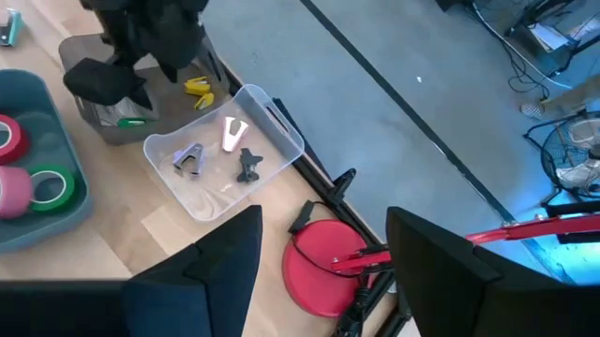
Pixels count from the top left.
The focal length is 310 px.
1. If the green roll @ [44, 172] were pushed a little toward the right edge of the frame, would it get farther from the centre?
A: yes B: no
B
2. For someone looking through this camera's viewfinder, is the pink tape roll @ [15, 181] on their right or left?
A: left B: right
A
